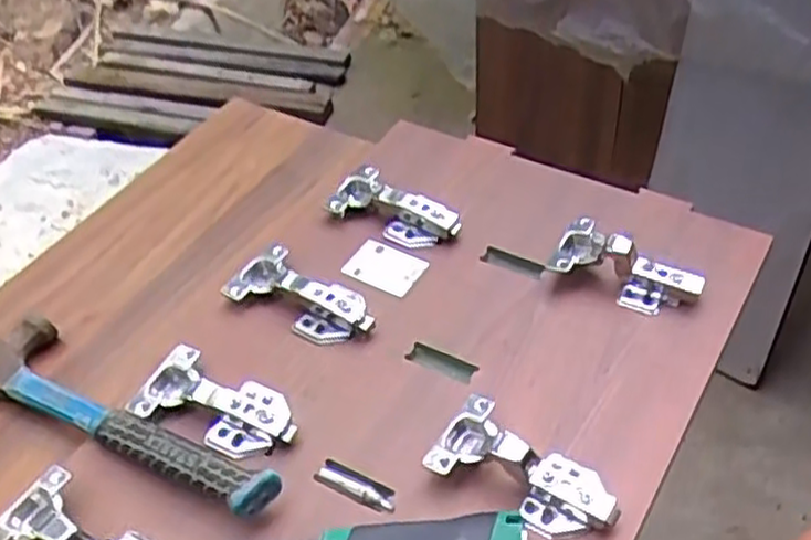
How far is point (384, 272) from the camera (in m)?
0.672
